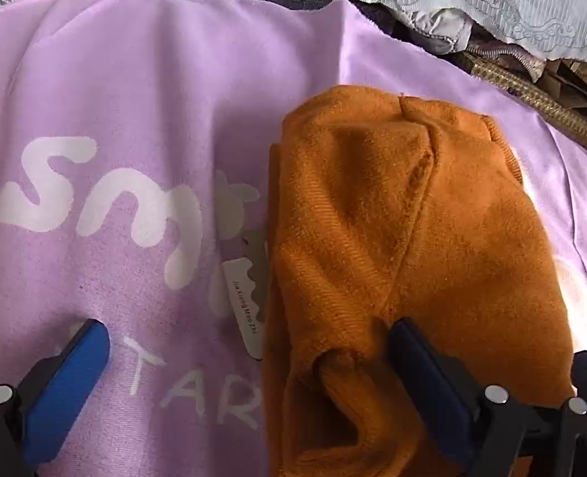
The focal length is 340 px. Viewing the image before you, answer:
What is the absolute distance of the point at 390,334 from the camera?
0.106 meters

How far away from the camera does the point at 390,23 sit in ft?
1.307

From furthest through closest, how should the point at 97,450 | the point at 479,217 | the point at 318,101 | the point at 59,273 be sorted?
1. the point at 318,101
2. the point at 479,217
3. the point at 59,273
4. the point at 97,450

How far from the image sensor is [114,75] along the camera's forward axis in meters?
0.184

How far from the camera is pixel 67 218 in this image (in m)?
0.122

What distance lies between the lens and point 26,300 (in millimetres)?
96

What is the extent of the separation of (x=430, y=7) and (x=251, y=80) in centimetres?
32.2

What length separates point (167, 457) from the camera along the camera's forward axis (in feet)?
0.298

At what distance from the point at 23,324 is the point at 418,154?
16.4 cm

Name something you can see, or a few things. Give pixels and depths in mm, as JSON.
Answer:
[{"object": "folded garment", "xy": [390, 281], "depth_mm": 111}, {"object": "blanket", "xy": [86, 114], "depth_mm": 159}]

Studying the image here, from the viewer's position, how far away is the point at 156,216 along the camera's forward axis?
139 mm

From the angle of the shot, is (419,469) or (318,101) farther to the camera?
(318,101)

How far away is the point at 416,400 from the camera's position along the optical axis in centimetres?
9.1

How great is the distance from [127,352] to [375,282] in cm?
8.8

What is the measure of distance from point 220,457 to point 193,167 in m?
0.128

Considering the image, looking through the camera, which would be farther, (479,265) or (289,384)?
(479,265)

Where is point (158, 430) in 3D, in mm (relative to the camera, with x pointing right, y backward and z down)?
(-43, -95, 66)

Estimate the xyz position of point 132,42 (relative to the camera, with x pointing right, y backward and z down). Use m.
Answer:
(-0.119, -0.209, -0.152)
